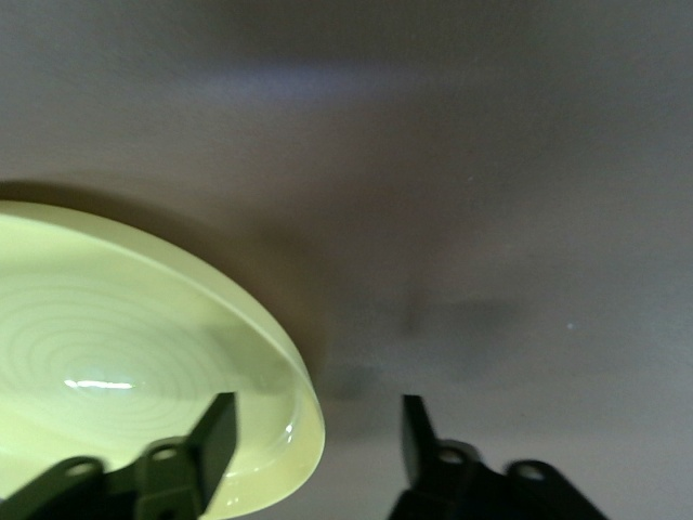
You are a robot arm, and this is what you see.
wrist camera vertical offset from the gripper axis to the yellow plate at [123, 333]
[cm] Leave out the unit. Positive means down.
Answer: -4
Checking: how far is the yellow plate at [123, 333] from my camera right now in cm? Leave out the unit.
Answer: 15
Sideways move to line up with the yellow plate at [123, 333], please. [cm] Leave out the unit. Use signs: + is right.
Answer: -7
